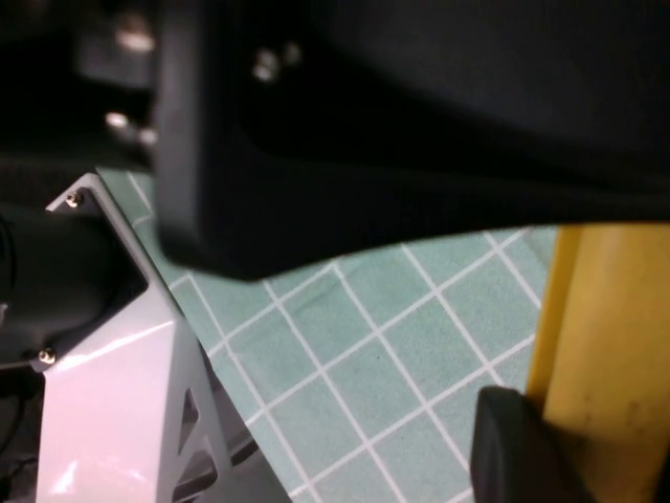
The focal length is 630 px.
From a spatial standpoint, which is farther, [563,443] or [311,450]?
[311,450]

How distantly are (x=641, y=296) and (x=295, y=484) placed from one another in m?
0.322

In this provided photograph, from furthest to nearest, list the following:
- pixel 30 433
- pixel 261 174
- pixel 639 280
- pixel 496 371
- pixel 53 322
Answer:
pixel 30 433, pixel 53 322, pixel 496 371, pixel 639 280, pixel 261 174

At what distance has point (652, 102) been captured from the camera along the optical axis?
0.151ft

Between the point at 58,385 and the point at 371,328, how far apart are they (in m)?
0.220

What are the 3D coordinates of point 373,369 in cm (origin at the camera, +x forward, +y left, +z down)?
(36.1, -2.3, 5.9)

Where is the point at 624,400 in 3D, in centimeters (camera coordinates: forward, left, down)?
(8.7, -4.0, 1.8)

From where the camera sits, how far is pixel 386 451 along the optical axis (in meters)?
0.356

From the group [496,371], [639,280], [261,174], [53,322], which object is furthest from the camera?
[53,322]

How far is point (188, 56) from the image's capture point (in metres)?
0.051

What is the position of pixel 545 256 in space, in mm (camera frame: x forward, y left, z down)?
(332, -111, -5)

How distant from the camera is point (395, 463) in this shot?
354 mm

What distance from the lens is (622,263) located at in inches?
3.23

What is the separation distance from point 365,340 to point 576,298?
0.278 meters

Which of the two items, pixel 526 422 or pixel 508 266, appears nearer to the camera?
pixel 526 422

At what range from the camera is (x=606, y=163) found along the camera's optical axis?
0.160 ft

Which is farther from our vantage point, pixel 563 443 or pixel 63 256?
pixel 63 256

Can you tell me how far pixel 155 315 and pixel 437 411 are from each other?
0.185 meters

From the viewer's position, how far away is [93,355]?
1.376 feet

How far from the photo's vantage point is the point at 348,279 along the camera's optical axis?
0.368m

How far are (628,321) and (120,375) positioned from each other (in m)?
0.378

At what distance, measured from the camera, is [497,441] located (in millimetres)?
99

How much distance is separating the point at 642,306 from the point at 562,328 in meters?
0.012
